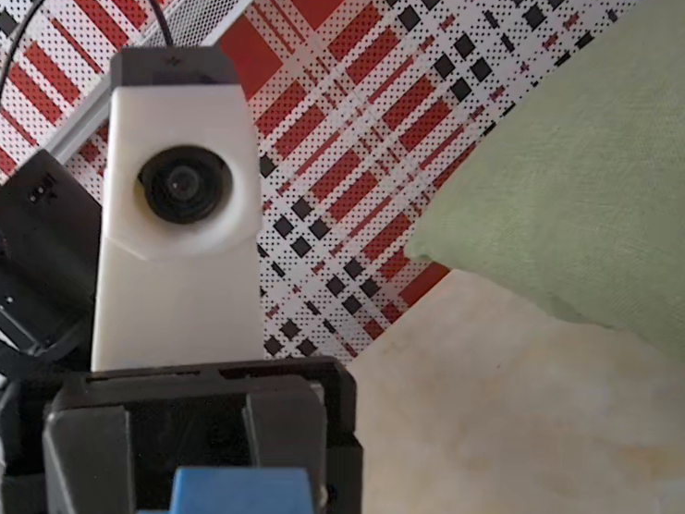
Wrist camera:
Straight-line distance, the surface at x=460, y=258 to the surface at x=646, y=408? Approx. 0.193 m.
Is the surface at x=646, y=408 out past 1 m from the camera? Nope.
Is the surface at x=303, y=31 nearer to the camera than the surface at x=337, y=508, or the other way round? The surface at x=337, y=508.
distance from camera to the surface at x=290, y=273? Approx. 0.802 m.
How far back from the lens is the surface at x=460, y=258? Approx. 0.619 m.
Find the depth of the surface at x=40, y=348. Approx. 0.222 m.
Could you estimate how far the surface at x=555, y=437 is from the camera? Approx. 0.520 m.
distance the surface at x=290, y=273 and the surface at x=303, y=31 Approx. 0.270 m.
